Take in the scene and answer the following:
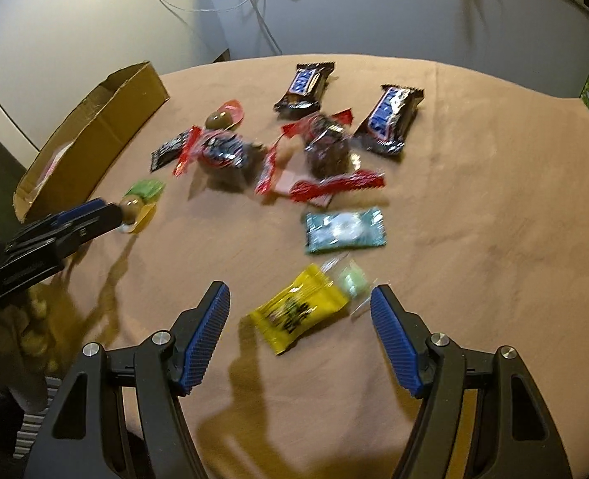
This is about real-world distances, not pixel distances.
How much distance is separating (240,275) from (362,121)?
0.150 meters

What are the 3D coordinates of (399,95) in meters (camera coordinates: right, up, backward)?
(0.083, 0.112, -0.168)

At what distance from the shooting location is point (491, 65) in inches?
15.56

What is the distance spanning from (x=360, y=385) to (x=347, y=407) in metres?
0.013

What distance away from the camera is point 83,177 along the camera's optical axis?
21.4cm

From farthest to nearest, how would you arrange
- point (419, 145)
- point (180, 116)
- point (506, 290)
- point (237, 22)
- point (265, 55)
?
point (265, 55) → point (237, 22) → point (180, 116) → point (419, 145) → point (506, 290)

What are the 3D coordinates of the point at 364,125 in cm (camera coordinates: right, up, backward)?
(5.2, 8.4, -17.2)

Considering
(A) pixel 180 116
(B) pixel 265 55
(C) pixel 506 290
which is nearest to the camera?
(C) pixel 506 290

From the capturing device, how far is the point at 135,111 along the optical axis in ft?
0.802

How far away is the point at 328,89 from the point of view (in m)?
0.216

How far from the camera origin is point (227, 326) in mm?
139

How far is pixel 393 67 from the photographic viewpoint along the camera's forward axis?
0.711 feet

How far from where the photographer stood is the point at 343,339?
0.124 metres

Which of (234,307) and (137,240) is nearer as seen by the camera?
(234,307)

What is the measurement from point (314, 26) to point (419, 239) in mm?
671

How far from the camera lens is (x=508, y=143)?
5.78 inches

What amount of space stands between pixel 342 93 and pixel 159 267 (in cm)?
21.5

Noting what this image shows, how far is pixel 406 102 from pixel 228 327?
0.660ft

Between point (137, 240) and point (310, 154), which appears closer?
point (310, 154)

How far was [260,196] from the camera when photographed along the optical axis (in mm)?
177

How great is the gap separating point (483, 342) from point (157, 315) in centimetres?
19.7

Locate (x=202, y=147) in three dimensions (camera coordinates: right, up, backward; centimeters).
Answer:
(-6.8, 6.7, -17.1)

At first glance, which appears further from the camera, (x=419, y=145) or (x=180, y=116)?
(x=180, y=116)
